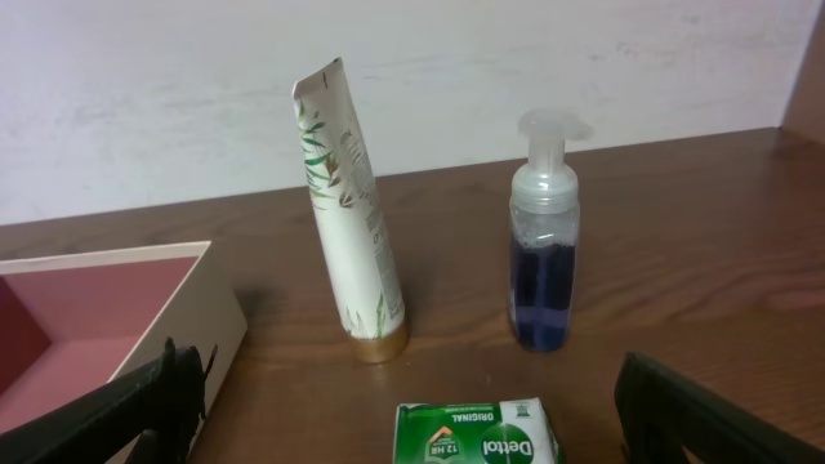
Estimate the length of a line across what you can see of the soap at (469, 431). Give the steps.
Physical size ≈ 8.6 cm
Endpoints: (395, 431), (551, 431)
Size in pixels = 551 - 395 = 156 px
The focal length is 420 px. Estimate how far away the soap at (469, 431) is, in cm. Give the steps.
Depth = focal length * physical size / size in pixels = 420 * 8.6 / 156 = 23.2 cm
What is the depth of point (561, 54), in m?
0.54
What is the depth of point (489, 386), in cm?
28.8
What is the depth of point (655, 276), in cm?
36.2
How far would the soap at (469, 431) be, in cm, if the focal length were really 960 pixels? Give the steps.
Depth = focal length * physical size / size in pixels = 960 * 8.6 / 156 = 52.9 cm
